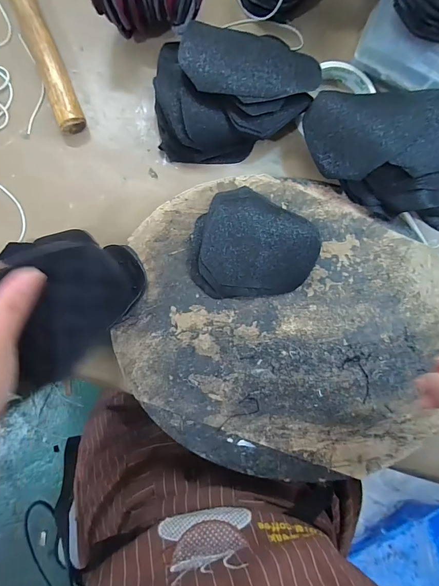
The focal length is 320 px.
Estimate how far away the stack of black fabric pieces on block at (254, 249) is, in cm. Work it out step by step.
Opposite edges: (189, 242), (321, 242)
Actual span ≈ 12.5 cm
Apparent span = 321 - 189 = 132 px
Depth = focal length × actual span / apparent span = 320 × 12.5 / 132 = 30.3 cm
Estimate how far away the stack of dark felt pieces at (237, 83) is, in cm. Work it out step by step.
Opposite edges: (153, 81), (321, 81)
Actual span ≈ 16.2 cm
Apparent span = 321 - 153 = 168 px
Depth = focal length × actual span / apparent span = 320 × 16.2 / 168 = 30.9 cm
